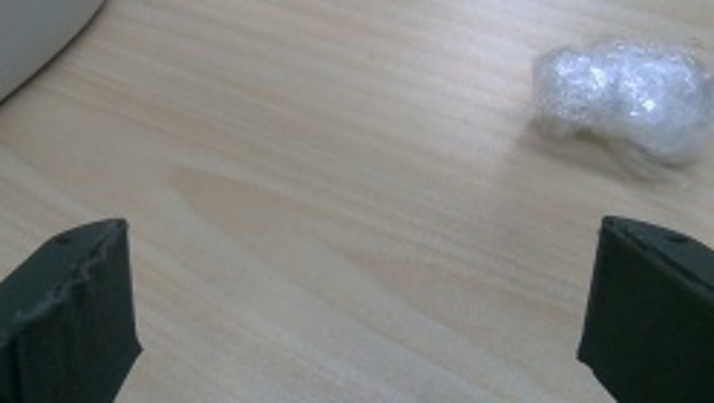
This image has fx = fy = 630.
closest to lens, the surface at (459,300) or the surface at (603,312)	The surface at (603,312)
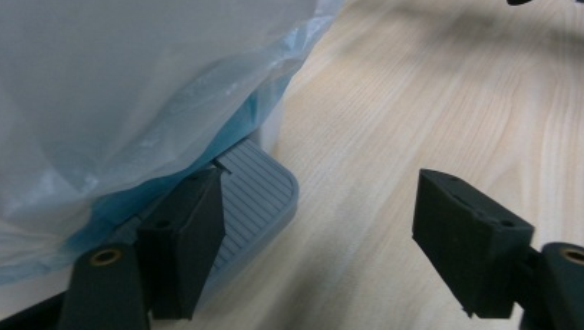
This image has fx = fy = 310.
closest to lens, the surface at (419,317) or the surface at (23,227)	The surface at (23,227)
